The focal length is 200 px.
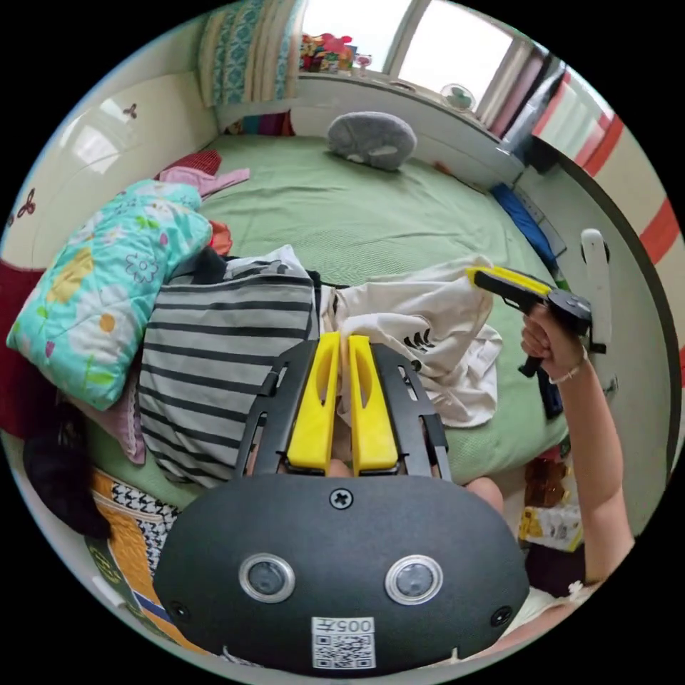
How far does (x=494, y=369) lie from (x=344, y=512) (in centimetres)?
57.4

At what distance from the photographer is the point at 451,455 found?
1.282 ft

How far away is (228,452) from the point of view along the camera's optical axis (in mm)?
218

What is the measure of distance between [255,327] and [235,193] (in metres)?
0.652

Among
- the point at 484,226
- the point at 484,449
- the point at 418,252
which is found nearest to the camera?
the point at 484,449

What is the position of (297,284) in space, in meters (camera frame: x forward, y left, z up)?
(0.265, 0.066, 0.088)

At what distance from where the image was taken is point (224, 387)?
23.5 cm

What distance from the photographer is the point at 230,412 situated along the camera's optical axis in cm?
22.9

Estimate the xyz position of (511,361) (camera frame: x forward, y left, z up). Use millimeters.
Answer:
(498, -524, -44)

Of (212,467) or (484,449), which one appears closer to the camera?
(212,467)

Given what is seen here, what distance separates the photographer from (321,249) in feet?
1.616

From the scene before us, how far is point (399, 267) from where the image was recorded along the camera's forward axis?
1.697 ft

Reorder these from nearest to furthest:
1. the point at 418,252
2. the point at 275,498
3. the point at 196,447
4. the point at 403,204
the point at 275,498 < the point at 196,447 < the point at 418,252 < the point at 403,204

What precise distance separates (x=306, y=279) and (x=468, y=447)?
51.1 cm

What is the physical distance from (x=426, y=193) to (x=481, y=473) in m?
1.178

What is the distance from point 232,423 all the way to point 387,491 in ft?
0.803

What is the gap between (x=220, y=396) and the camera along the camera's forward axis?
0.233m

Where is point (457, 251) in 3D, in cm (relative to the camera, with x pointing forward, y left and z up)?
(62.6, -42.2, 35.6)

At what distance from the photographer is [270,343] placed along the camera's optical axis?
9.75 inches

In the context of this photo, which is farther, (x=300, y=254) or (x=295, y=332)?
(x=300, y=254)

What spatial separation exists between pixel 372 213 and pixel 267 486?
75.4 centimetres

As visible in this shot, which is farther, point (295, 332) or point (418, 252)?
point (418, 252)

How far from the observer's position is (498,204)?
3.346 ft
